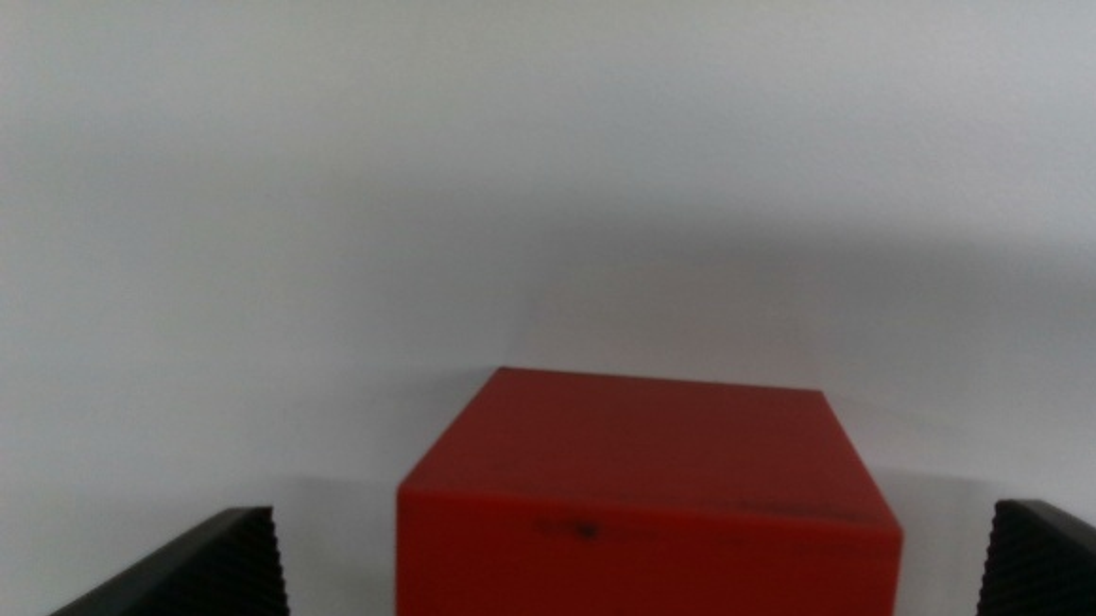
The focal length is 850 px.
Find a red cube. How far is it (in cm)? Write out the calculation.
Pixel: (652, 535)
Endpoints: (397, 524), (896, 524)
Size in the image = 896 − 397 = 499 px
Physical size ≈ 5.3 cm
Distance from the camera = focal length × physical size ÷ size in the image = 850 × 5.3 ÷ 499 = 9.0 cm
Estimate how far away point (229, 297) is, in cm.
13.5
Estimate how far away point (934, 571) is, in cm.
13.8
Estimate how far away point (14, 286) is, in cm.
13.7
